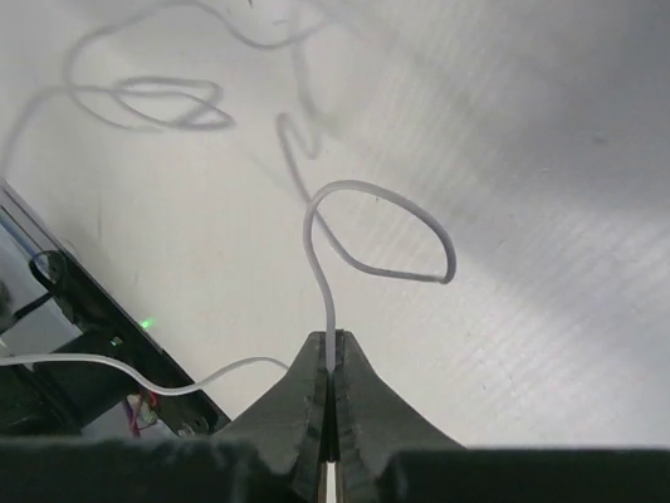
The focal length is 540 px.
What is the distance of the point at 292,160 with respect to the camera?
22.2 centimetres

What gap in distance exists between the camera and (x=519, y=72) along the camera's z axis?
14.9 cm

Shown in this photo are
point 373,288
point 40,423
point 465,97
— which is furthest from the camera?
point 40,423

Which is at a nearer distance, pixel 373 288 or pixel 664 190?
pixel 664 190

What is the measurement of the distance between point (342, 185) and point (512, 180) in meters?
0.066

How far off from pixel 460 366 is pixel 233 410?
8.15 inches

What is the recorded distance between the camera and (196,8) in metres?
0.216

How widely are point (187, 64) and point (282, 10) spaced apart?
6.5 centimetres

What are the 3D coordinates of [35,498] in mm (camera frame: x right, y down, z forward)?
(-17, 14, 30)

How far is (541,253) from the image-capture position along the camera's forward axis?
17.1cm

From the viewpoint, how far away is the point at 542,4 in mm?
138

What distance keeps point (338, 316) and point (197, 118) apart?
111mm

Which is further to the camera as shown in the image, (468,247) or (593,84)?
(468,247)

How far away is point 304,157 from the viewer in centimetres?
21.7

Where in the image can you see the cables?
(329, 311)

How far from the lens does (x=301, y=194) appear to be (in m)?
0.229

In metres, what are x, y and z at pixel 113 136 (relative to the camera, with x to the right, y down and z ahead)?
(-0.124, -0.064, 0.303)

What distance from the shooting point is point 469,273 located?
192mm
